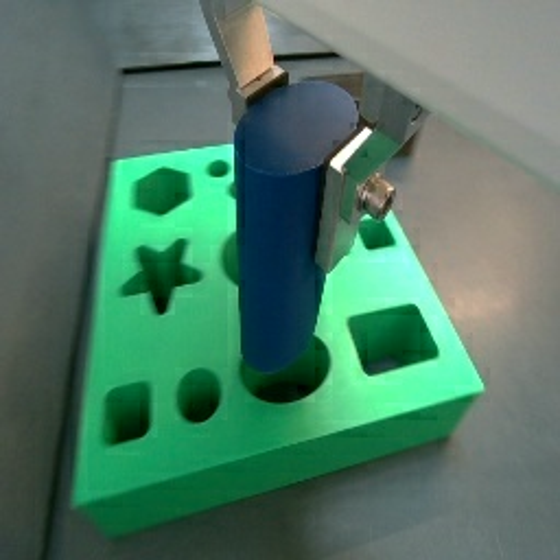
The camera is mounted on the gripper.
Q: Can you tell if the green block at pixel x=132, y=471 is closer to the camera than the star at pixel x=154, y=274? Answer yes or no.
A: Yes
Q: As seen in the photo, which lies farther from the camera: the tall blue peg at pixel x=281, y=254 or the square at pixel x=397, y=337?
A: The square
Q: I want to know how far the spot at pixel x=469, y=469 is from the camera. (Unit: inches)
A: ~9.0 in
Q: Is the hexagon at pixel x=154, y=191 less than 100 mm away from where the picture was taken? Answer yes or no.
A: No
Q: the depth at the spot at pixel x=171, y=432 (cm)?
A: ~18.6 cm
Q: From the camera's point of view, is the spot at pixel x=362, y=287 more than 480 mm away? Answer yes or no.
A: No
